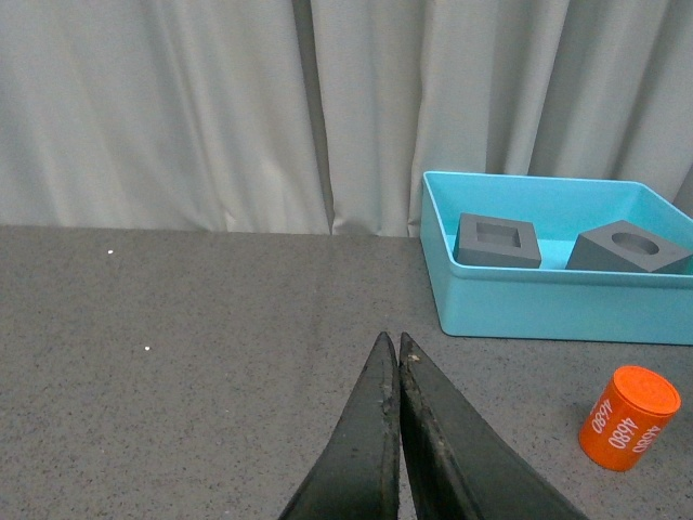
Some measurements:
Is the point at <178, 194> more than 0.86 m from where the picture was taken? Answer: Nope
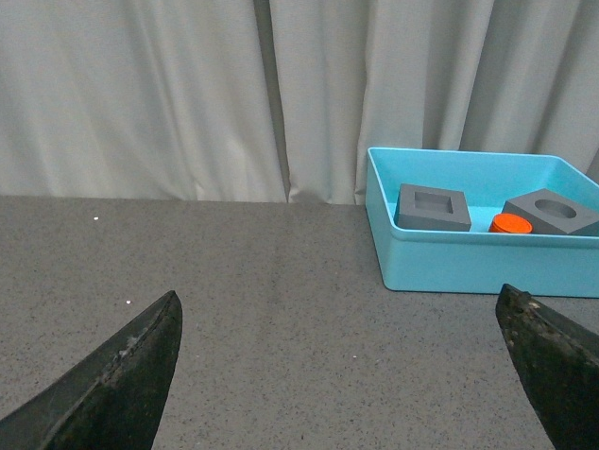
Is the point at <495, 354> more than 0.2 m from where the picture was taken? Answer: Yep
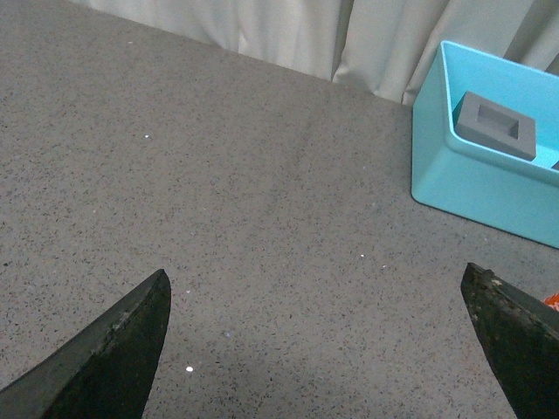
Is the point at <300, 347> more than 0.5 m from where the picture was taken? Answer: Nope
